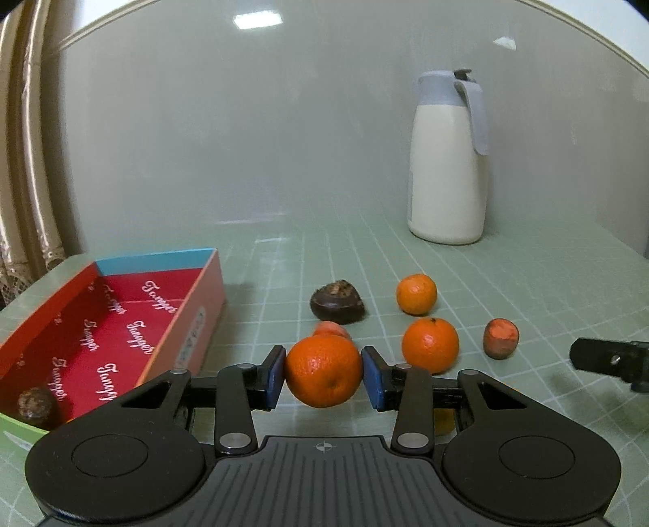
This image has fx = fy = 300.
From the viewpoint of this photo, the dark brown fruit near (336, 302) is 10.2 inches away.
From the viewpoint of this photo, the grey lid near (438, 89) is 13.3 inches away.
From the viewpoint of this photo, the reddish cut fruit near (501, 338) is 7.6 inches away.
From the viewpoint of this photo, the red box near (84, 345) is 9.0 inches away.
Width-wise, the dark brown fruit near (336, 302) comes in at 1.7 inches.
